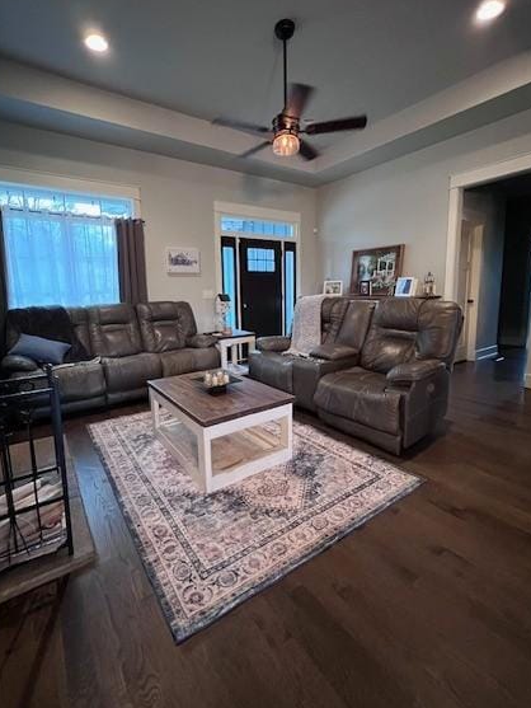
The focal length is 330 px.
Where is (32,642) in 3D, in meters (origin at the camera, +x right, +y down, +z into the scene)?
(-0.82, 1.01, 1.22)

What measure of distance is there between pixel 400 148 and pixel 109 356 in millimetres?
4461

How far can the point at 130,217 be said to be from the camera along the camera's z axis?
4.05 m

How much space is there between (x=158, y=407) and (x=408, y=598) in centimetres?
222

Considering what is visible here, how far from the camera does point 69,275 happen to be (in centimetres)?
377

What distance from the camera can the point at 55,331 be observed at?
3.41m

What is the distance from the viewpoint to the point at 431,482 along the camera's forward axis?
2.16 m

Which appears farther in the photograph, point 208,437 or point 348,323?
point 348,323

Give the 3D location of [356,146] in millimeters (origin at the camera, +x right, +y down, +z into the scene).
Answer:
(1226, -2828, 4420)

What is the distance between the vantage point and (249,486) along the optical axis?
81.8 inches

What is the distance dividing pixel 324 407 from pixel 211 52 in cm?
322

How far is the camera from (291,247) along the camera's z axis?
5.75m

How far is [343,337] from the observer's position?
342 centimetres

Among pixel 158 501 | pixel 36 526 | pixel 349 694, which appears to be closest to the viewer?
pixel 349 694

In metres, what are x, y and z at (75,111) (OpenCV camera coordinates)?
(-1.88, -2.41, 3.09)

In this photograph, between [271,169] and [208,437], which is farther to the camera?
[271,169]

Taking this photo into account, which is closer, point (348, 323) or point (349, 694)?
point (349, 694)

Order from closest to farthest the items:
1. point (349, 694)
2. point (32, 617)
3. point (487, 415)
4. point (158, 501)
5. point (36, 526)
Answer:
point (349, 694) < point (32, 617) < point (36, 526) < point (158, 501) < point (487, 415)

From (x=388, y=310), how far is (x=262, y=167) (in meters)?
3.01

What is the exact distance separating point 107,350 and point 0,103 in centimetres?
253

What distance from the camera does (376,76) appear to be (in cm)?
322

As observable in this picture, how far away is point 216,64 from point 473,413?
4018mm

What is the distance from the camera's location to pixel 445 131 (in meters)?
3.85
